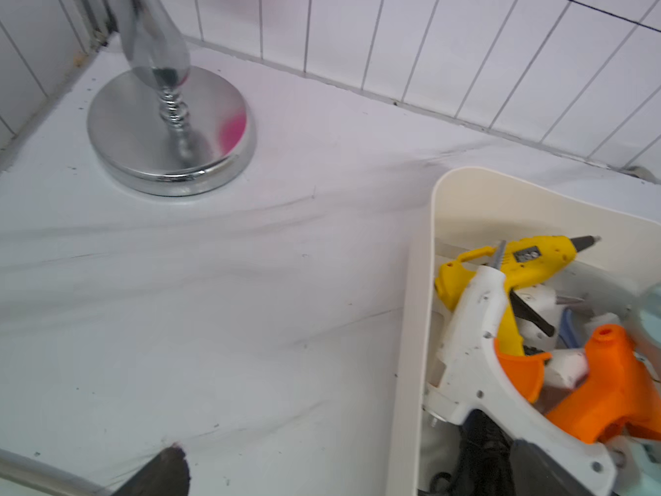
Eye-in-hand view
the yellow glue gun depth along approach from the fingertips - 17 cm
the yellow glue gun offset from gripper (L/R) - 15 cm to the right
